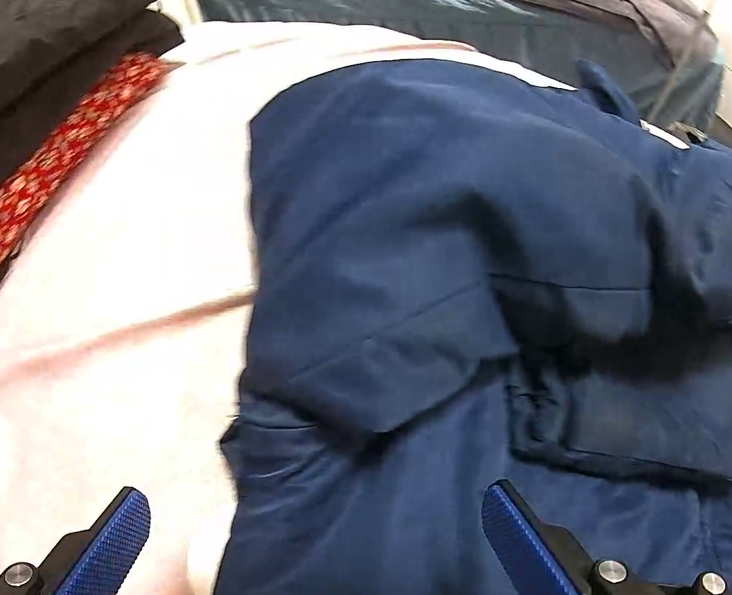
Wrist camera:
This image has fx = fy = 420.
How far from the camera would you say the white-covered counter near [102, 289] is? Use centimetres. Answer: That's 22.4 centimetres.
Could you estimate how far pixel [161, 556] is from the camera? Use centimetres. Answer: That's 15.3 centimetres.
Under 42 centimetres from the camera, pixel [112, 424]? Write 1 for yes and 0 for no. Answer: 1
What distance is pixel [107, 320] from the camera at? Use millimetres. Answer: Depth: 213 millimetres.
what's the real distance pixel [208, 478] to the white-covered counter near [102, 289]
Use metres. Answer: It comes to 0.141 metres.
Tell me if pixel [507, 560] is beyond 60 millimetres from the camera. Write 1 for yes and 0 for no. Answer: 1
